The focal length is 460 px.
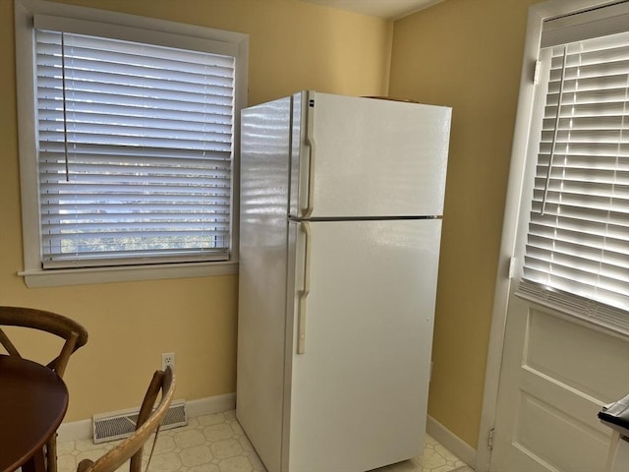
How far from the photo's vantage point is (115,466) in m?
0.95

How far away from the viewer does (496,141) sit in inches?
83.6

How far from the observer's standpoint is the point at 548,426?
1.94m

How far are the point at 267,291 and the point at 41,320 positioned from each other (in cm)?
91

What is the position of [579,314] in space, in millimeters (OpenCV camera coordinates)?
(1018, 300, 1775)

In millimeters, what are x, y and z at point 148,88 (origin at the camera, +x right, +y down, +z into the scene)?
(-812, -725, 2266)

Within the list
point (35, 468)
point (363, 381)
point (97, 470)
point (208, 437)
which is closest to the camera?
point (97, 470)

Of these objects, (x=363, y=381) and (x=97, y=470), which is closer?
(x=97, y=470)

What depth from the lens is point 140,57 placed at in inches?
87.9

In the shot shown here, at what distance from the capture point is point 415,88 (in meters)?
2.64

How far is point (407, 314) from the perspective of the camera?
6.95 ft

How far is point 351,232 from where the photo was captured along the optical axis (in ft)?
6.27

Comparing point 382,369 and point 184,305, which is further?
point 184,305

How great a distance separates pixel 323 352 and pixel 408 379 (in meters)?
0.50

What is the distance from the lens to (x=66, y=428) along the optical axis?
2.33 m

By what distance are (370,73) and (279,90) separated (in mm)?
611

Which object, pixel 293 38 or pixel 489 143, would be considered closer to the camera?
pixel 489 143

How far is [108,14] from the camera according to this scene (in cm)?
213

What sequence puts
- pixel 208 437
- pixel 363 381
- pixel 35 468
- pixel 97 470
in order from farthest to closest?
pixel 208 437 → pixel 363 381 → pixel 35 468 → pixel 97 470

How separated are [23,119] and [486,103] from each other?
2110mm

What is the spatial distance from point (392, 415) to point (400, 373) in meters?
0.20

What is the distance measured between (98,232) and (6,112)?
65 centimetres

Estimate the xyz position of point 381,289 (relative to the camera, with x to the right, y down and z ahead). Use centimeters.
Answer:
(30, 24, 203)
